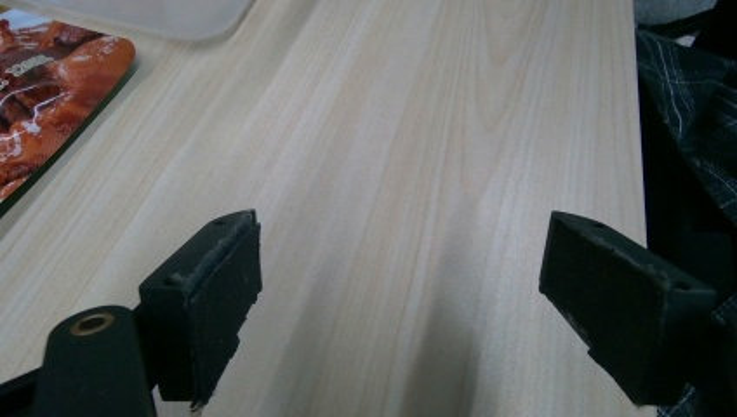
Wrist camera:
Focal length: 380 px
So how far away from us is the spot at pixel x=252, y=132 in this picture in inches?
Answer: 6.2 inches
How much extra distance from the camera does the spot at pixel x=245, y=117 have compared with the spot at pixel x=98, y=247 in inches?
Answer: 1.2 inches
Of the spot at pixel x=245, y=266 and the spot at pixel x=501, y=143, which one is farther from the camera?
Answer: the spot at pixel x=501, y=143
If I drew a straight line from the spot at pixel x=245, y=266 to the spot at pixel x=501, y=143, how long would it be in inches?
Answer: 4.9 inches
